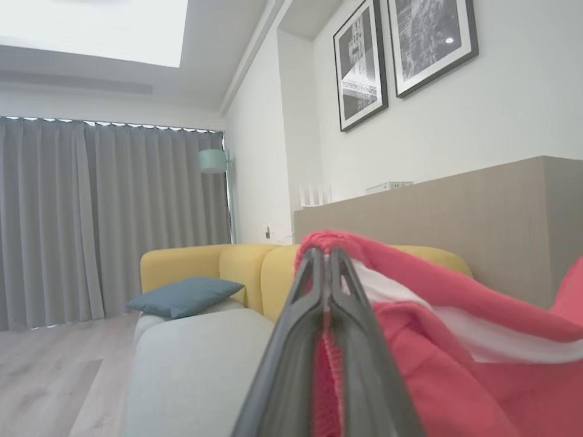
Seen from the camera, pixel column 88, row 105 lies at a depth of 3.4 m.
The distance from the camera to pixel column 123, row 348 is 2.2 m.
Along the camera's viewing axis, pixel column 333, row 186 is 2.1 m out.
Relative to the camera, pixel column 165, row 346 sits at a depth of 1.1 m.
